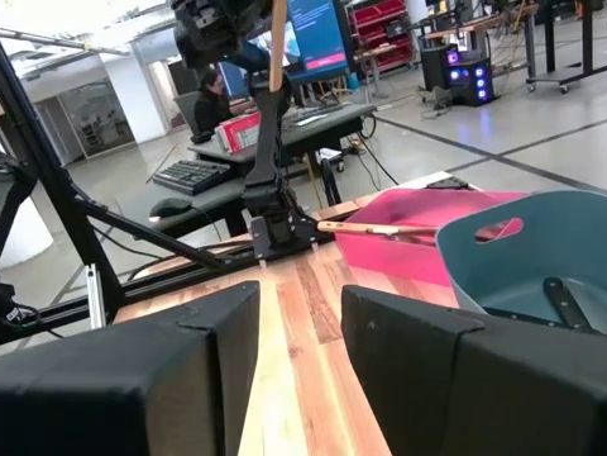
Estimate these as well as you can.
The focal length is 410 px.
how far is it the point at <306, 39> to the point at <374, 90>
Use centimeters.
495.8 centimeters.

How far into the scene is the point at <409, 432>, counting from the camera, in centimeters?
7.3 centimeters.

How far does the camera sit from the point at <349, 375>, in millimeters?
486 millimeters.

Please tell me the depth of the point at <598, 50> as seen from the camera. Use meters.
4.905 meters.

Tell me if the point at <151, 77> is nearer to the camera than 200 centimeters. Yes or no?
No.

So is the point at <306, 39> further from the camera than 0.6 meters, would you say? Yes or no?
Yes.

